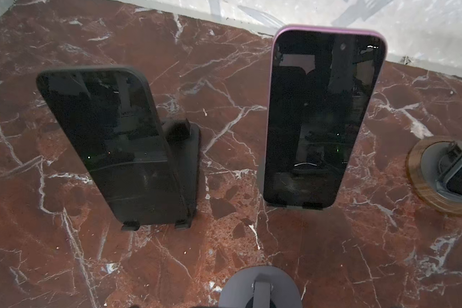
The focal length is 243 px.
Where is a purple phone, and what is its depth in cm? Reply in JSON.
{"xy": [321, 112], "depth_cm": 17.5}
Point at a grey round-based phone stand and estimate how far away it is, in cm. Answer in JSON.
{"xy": [259, 290], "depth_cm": 23.4}
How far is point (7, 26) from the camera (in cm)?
39.3
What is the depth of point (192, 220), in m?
0.259
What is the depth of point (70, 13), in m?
0.402
